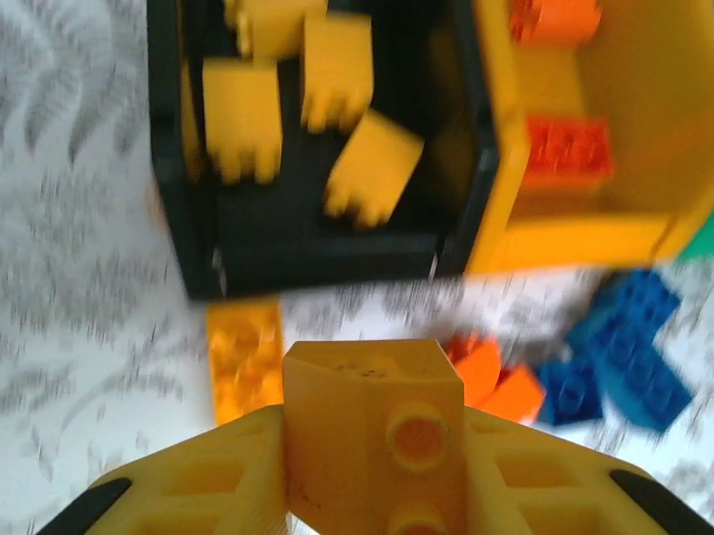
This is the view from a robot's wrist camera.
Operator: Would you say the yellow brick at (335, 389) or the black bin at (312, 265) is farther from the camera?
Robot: My answer is the black bin.
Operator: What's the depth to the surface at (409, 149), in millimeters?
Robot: The surface at (409, 149) sits about 200 millimeters away.
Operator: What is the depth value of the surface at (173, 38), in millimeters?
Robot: 142 millimeters.
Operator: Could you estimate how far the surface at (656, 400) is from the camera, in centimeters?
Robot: It's roughly 22.1 centimeters from the lens.
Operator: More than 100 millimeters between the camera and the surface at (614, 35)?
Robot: Yes
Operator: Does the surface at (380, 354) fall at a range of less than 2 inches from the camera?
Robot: No
